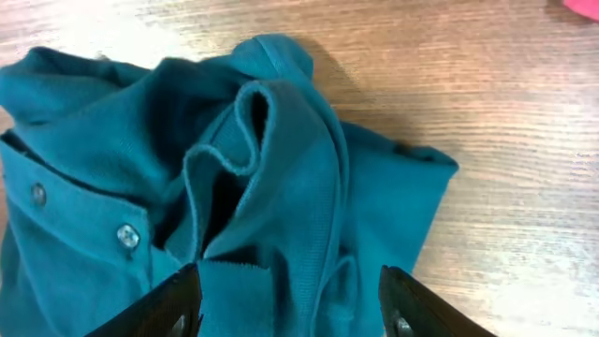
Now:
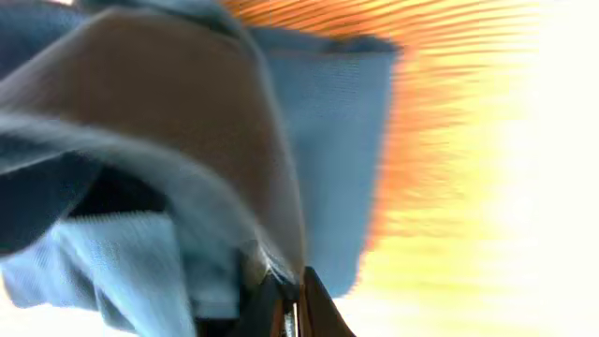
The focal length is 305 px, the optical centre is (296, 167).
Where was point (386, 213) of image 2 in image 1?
hidden
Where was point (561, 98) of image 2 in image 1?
[549, 216]
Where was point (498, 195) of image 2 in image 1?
[498, 281]
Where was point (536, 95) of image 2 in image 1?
[533, 211]
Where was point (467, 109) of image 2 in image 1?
[484, 212]
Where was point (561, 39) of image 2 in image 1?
[551, 176]
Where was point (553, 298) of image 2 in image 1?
out of view
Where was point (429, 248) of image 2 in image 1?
hidden
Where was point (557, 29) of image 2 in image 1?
[549, 169]
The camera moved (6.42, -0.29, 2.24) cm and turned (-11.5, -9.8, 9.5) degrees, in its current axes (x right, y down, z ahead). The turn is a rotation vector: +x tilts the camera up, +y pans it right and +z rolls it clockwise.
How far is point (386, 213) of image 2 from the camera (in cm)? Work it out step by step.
Same point in image 1: hidden, so can't triangulate
Depth by eye ~ 17.1 cm
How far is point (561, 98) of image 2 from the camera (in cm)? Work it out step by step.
Same point in image 1: (549, 216)
Lens distortion: small
Without the rotation = (549, 216) rotated by (11.5, 9.8, -9.5) degrees = (654, 103)
Shift in x = 654 - 561 = 93 px
Pixels from centre = 654 - 296 = 358 px
Depth = (focal length * move right - pixels from centre * move ahead) / shift = (305 * 6.42 - 358 * 2.24) / 93 = (1958.1 - 801.92) / 93 = 1156.18 / 93 = 12.4 cm
